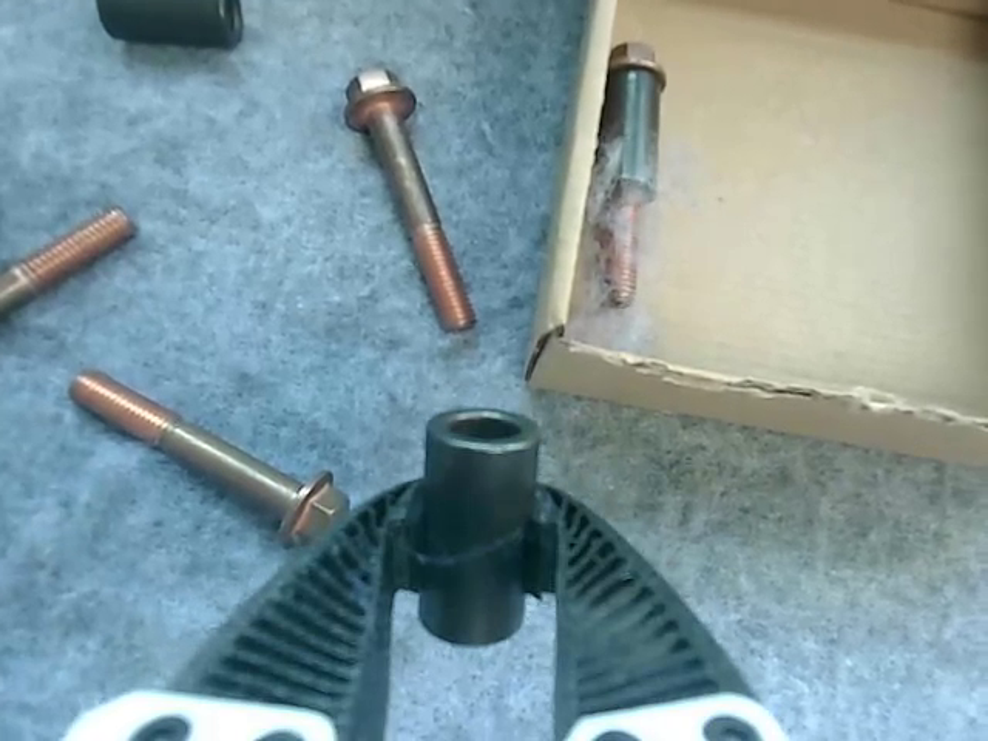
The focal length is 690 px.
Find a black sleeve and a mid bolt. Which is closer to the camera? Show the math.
Black sleeve: at (480, 456), depth ≈ 10.9 cm
Mid bolt: at (409, 193), depth ≈ 19.0 cm
Comparison: 10.9 < 19.0
Closer: black sleeve
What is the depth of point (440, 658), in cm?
17.2
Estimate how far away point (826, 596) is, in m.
0.184
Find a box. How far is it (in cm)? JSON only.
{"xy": [741, 394], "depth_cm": 14.8}
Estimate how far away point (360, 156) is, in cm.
20.1
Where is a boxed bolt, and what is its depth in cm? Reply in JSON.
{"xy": [630, 139], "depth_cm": 18.8}
